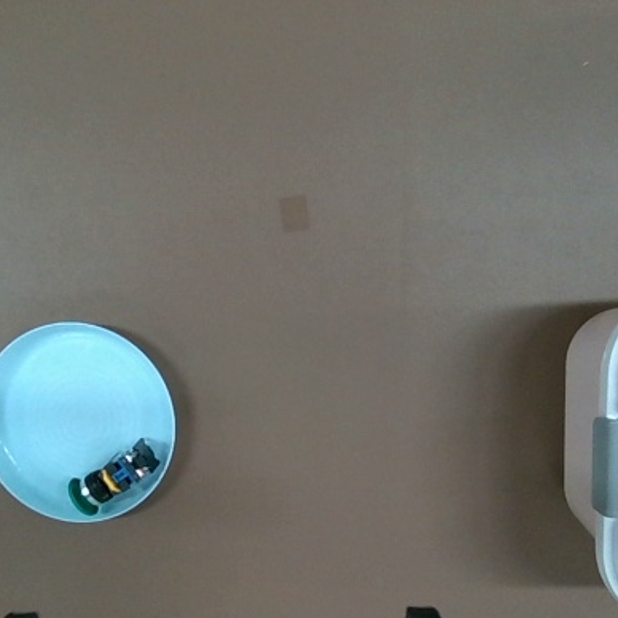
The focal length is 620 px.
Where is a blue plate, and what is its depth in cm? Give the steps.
Pixel: (72, 394)
Endpoints: (75, 324), (75, 521)
Apparent size = 521 - 324 = 197 px
True size ~ 18.1 cm
Distance = focal length * true size / apparent size = 620 * 18.1 / 197 = 57.0 cm
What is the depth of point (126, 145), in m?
0.535
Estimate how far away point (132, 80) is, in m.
0.527
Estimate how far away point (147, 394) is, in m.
0.561
